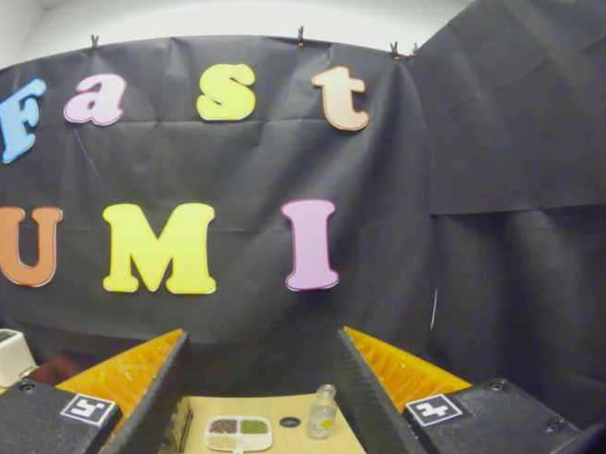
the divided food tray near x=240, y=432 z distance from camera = 55.6 cm
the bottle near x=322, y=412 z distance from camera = 52.8 cm
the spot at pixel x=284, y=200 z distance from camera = 89.9 cm
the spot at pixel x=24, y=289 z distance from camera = 65.5 cm
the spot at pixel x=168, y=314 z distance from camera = 80.0 cm
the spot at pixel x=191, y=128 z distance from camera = 84.7 cm
